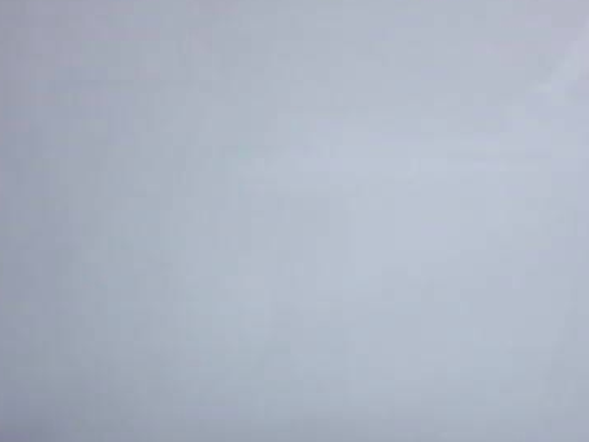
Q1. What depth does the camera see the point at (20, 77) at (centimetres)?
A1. Approx. 37.6cm

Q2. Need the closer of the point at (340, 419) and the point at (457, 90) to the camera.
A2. The point at (457, 90)

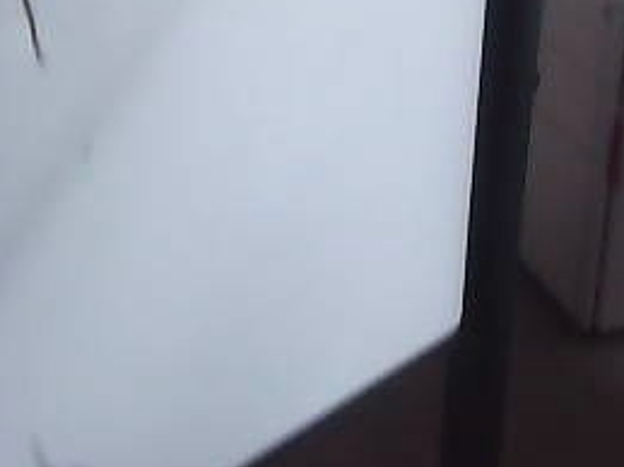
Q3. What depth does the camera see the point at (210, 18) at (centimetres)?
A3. Approx. 49.8cm

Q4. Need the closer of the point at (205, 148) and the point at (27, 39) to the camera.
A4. The point at (27, 39)

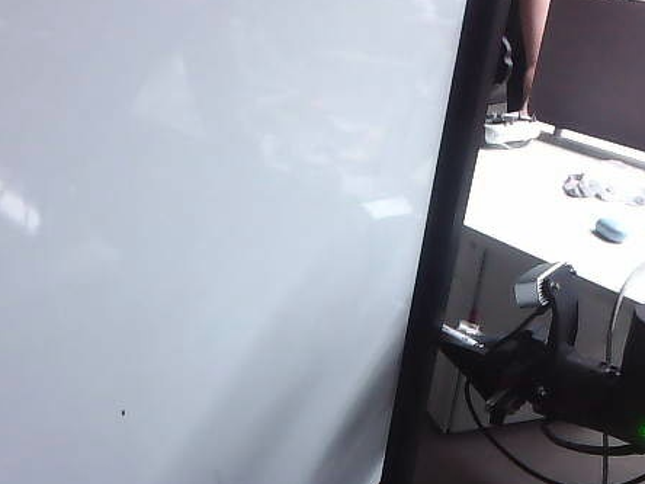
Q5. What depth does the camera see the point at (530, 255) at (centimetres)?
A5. Approx. 110.0cm

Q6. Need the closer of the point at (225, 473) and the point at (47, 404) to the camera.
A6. The point at (47, 404)

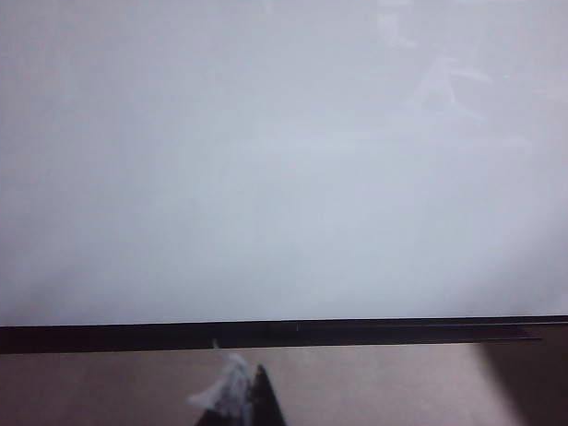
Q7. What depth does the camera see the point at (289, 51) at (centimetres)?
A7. Approx. 35.5cm

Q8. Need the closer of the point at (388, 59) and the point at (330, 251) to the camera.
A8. The point at (388, 59)

